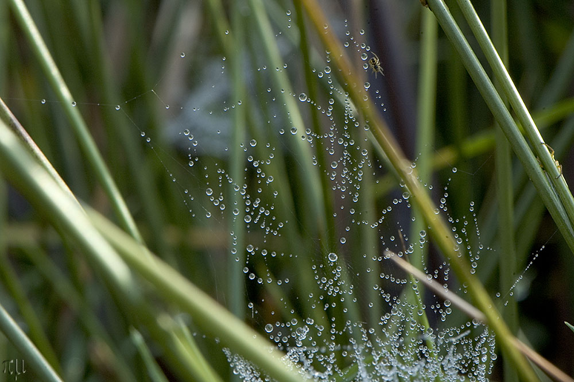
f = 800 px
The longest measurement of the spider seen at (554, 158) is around 1.0 centimetres.
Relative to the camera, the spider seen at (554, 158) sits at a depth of 21.3 centimetres.
